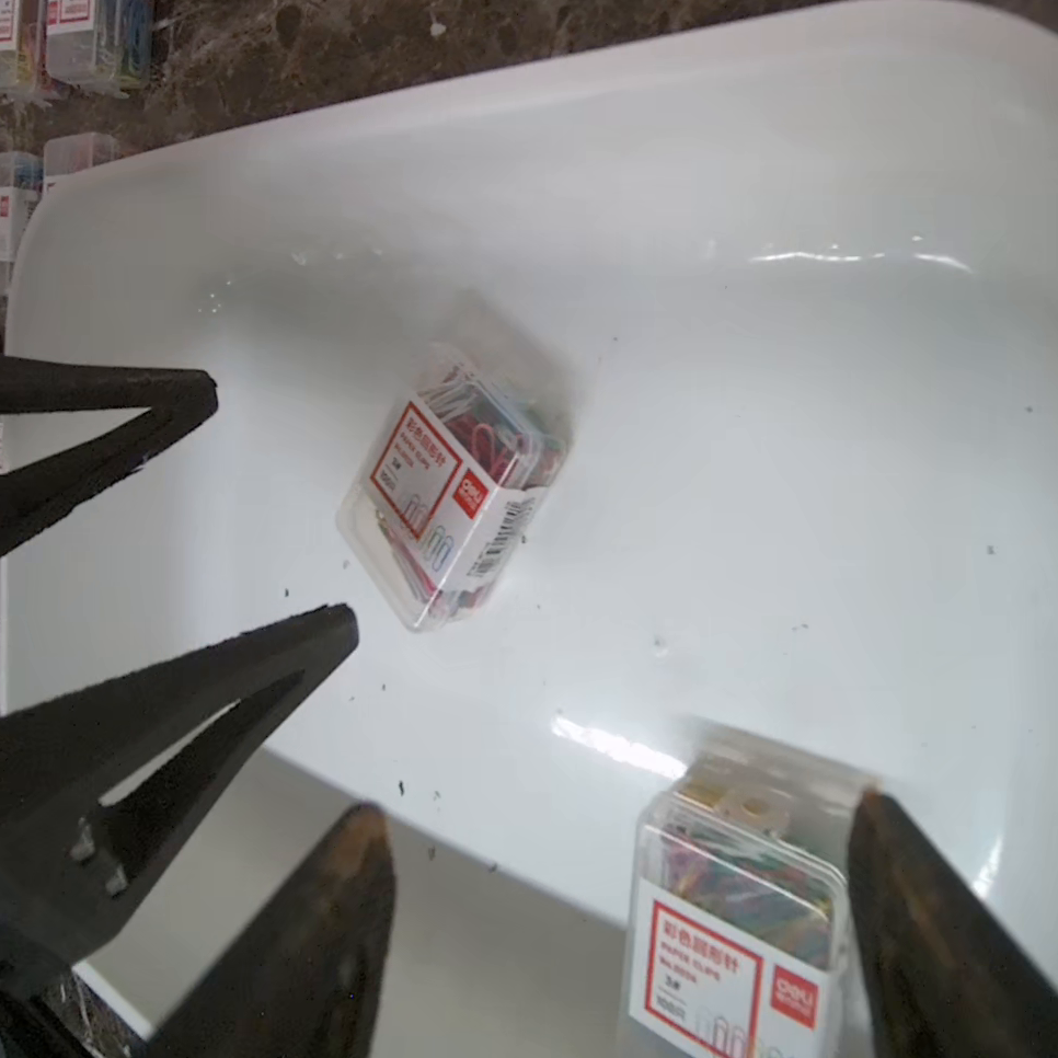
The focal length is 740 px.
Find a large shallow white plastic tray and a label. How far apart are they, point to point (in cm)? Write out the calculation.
Large shallow white plastic tray: at (843, 237), depth ≈ 17.9 cm
Label: at (720, 995), depth ≈ 17.1 cm
Difference in the image plane ≈ 16.9 cm
Depth difference = 17.9 − 17.1 = 0.8 cm
Distance = √(difference in the image plane² + depth difference²) = √(16.9² + 0.8²) = 16.9 cm
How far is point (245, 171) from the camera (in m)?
0.204
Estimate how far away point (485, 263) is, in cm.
23.9
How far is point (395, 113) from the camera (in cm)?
16.4
